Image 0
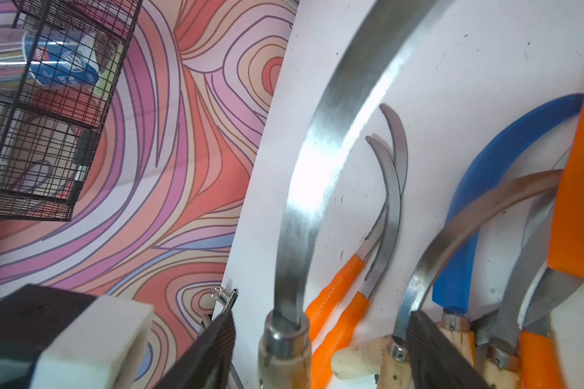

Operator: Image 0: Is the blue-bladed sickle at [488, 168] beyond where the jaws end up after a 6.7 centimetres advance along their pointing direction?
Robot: Yep
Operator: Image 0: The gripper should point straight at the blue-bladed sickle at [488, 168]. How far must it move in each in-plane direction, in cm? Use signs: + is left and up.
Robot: (-12.4, 0.4)
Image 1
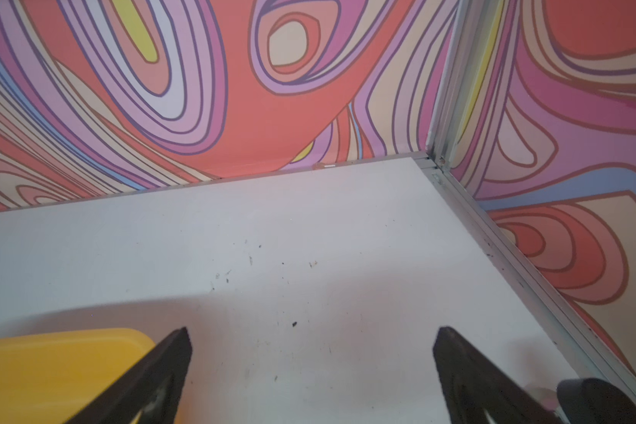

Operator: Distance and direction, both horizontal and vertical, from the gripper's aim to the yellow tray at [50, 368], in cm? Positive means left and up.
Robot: (21.1, -11.7)
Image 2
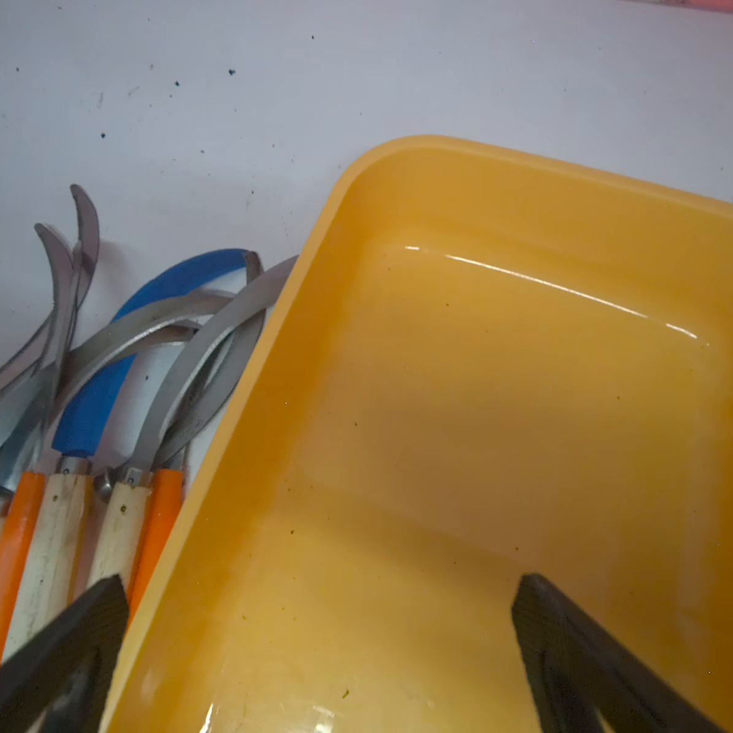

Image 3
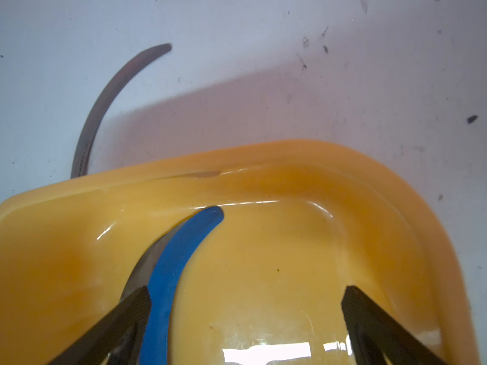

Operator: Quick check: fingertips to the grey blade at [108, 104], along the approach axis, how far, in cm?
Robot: 13.9
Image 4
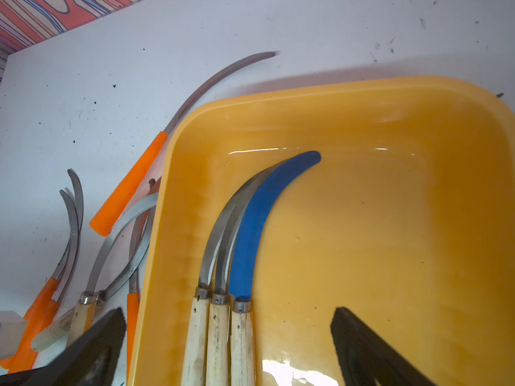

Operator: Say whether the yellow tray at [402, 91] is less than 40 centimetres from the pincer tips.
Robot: Yep
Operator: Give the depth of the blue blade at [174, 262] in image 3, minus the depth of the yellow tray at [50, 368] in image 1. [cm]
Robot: -4.6
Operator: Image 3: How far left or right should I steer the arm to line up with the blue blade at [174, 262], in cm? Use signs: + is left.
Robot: 5.8
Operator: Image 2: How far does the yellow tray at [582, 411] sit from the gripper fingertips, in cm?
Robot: 20.1
